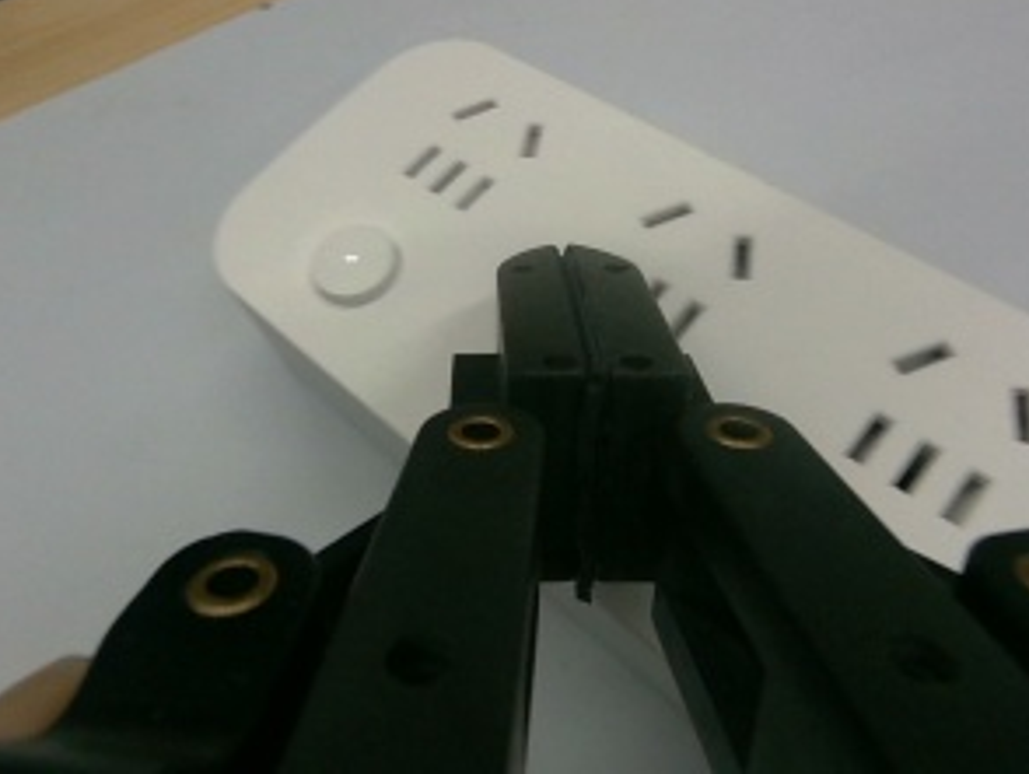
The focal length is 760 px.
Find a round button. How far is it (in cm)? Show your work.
Pixel: (351, 260)
Edges: (323, 295), (383, 236)
Apparent span = sqrt((383 - 323)^2 + (295 - 236)^2) = 84 px
True span: about 1.5 cm
Distance from the camera = focal length * true span / apparent span = 760 * 1.5 / 84 = 13.6 cm
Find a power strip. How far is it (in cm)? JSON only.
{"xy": [817, 309], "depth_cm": 11.3}
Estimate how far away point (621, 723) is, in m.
0.12
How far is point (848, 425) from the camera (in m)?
0.10
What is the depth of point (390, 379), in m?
0.12
